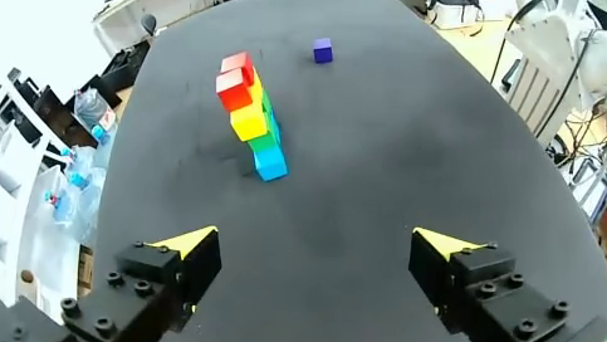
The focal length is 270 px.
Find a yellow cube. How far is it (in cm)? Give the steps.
Pixel: (249, 123)
Edges: (233, 126), (264, 115)
Size in the image = sqrt((264 - 233)**2 + (126 - 115)**2) = 33 px
True size ~ 3.4 cm
Depth = focal length * true size / size in the image = 270 * 3.4 / 33 = 27.8 cm
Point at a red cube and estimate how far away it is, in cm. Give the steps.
Pixel: (230, 84)
Edges: (217, 95), (246, 85)
Size in the image = sqrt((246 - 217)**2 + (95 - 85)**2) = 31 px
True size ~ 3.1 cm
Depth = focal length * true size / size in the image = 270 * 3.1 / 31 = 27.0 cm
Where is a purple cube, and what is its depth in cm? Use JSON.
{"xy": [322, 47], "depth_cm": 42.3}
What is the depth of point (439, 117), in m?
0.331
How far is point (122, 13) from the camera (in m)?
2.392
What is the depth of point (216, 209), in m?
0.305
